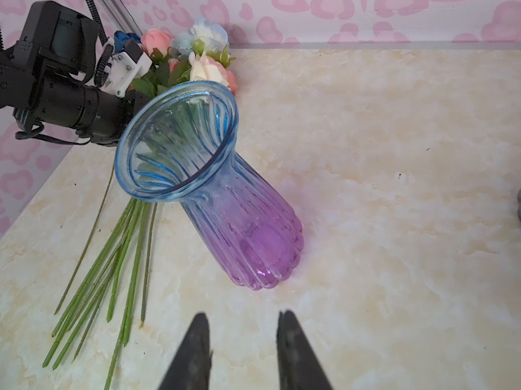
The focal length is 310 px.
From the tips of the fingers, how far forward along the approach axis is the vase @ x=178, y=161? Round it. roughly 17 cm
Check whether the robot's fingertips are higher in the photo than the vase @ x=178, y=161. no
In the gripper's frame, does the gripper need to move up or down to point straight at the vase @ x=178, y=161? down
